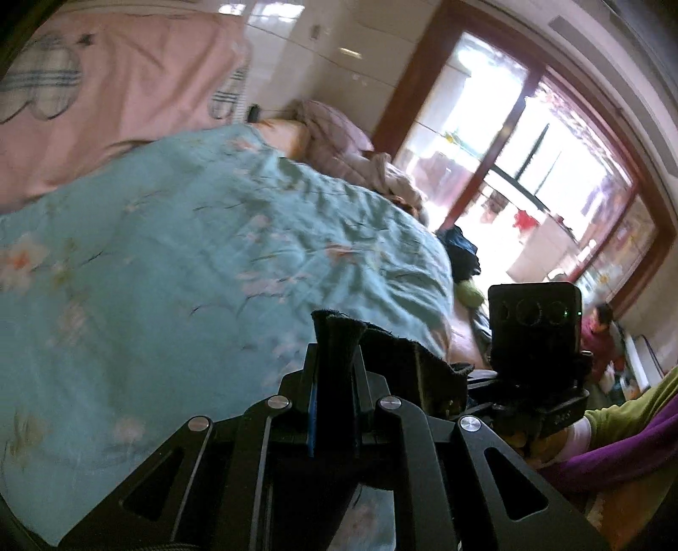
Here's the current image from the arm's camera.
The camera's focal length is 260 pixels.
Prompt: Checking: how far is pixel <190, 283> from my camera right now? Measure in cm.
Response: About 28.5 cm

Prompt: Give the depth of pixel <278, 145> relative to the camera. Measure in cm.
Response: About 118.1 cm

Prompt: Which one is more in the foreground, pixel <312, 336> or pixel <400, 145>?
Response: Pixel <312, 336>

Prompt: Next, the distance between pixel <312, 336> and pixel <156, 103>. Measure in cm.
Response: About 60.3 cm

Prompt: Which one is farther, camera-wise: pixel <156, 103> or pixel <517, 223>?
Response: Pixel <517, 223>

Prompt: Determine whether pixel <460, 298> is positioned at a distance of less than 58 cm from the camera. Return a boolean.
Response: False

